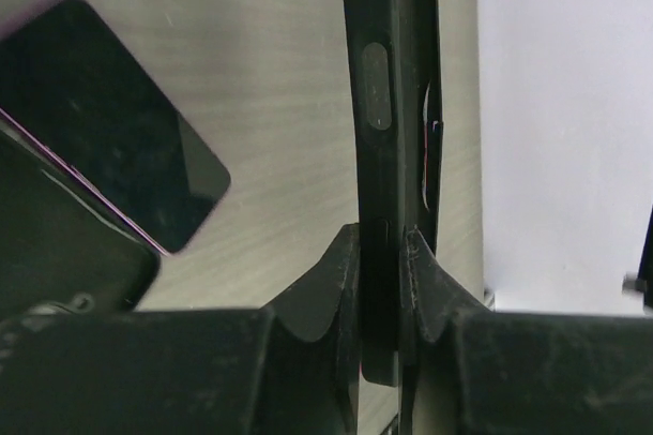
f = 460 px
depth of the purple-rimmed phone (cm): 24.0
the purple-rimmed phone max extent (cm): 14.0
the purple-rimmed phone grip opening (cm): 6.7
